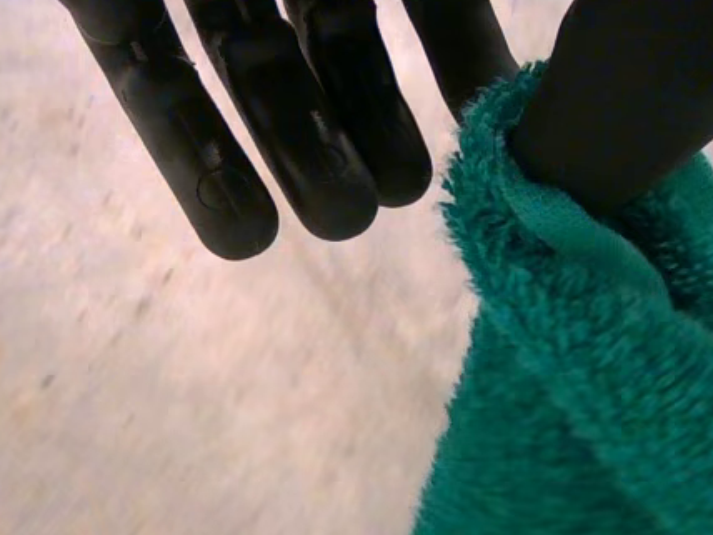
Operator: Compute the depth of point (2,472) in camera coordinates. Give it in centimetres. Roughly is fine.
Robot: around 58 centimetres
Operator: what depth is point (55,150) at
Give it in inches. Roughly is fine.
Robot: around 29 inches
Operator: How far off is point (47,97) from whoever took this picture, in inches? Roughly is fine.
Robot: around 30 inches
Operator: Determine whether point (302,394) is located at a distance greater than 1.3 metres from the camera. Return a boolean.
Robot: false
